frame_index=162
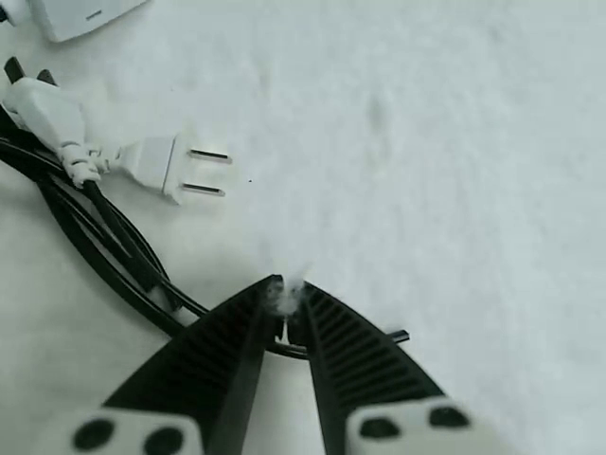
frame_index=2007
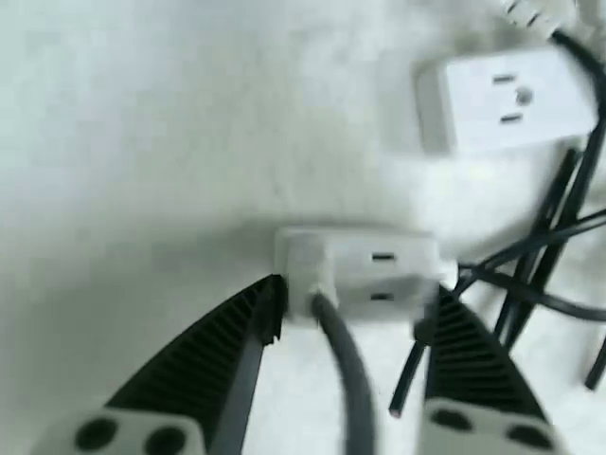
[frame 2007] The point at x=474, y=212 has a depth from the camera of 153 mm.
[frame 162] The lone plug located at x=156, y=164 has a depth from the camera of 156 mm.
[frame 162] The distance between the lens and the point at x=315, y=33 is 171 mm.
